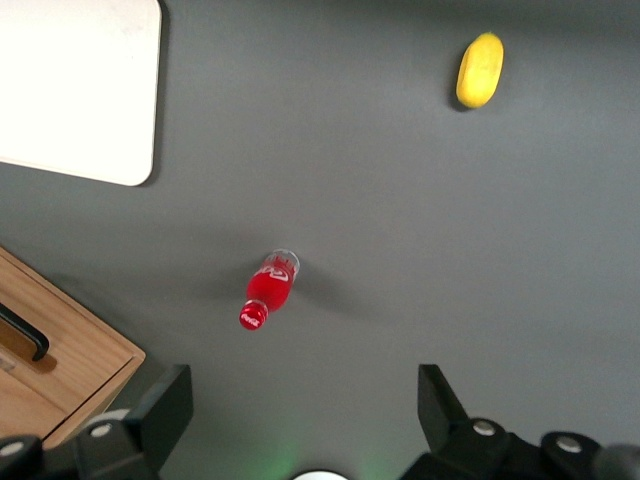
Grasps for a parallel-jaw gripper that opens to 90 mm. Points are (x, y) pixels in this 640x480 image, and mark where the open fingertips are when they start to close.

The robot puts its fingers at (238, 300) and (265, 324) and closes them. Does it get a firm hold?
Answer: Yes

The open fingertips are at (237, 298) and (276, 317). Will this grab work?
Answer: Yes

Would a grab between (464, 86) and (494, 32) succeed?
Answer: No

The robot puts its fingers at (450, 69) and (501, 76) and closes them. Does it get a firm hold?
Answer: Yes

